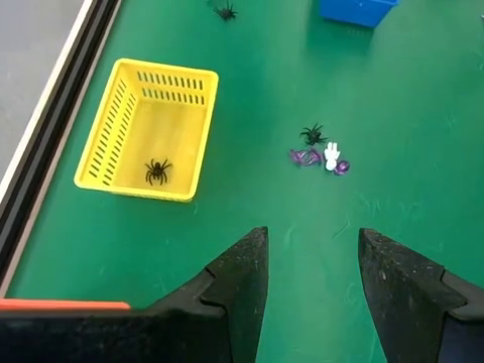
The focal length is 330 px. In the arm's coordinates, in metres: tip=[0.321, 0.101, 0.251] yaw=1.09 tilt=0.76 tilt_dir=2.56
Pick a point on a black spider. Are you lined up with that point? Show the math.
Black spider: at (313, 132)
Where the gripper would land if lowered straight down: (273, 297)
Error right in the image ~ 0.049 m
Error up in the image ~ 0.199 m
Image right, in the arm's axes = (cos(yaw), sin(yaw)) = (cos(1.09), sin(1.09)) = (0.462, 0.887)
Image up, in the arm's axes = (-sin(yaw), cos(yaw)) = (-0.887, 0.462)
Move = error right * image right + error up * image up = 0.049 * (0.462, 0.887) + 0.199 * (-0.887, 0.462) = (-0.154, 0.135) m
Goal = tip + move = (0.321, 0.101) + (-0.154, 0.135) = (0.167, 0.236) m
Length of the move = sqrt((-0.154)**2 + 0.135**2) = 0.205 m
Lined up (within 0.02 m)? 0.205 >= 0.02, so no
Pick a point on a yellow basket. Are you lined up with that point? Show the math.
Yellow basket: at (151, 125)
Where the gripper would land if lowered straight down: (273, 297)
Error right in the image ~ -0.149 m
Error up in the image ~ 0.195 m
Image right, in the arm's axes = (cos(yaw), sin(yaw)) = (cos(1.09), sin(1.09)) = (0.462, 0.887)
Image up, in the arm's axes = (-sin(yaw), cos(yaw)) = (-0.887, 0.462)
Move = error right * image right + error up * image up = -0.149 * (0.462, 0.887) + 0.195 * (-0.887, 0.462) = (-0.242, -0.042) m
Goal = tip + move = (0.321, 0.101) + (-0.242, -0.042) = (0.079, 0.059) m
Length of the move = sqrt((-0.242)**2 + (-0.042)**2) = 0.246 m
Lined up (within 0.02 m)? 0.246 >= 0.02, so no
